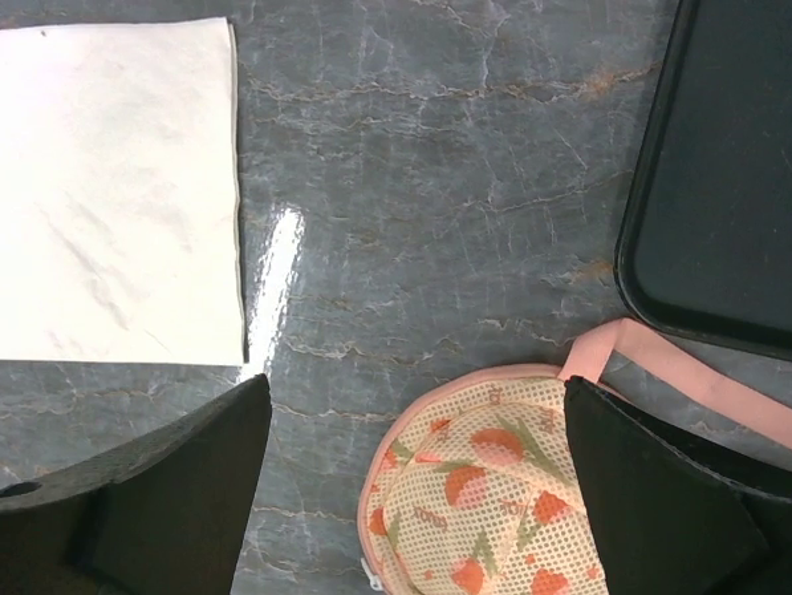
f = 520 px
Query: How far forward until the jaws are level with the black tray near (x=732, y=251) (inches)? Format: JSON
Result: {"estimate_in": 5.0}
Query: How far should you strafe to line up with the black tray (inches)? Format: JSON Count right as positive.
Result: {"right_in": 6.7}
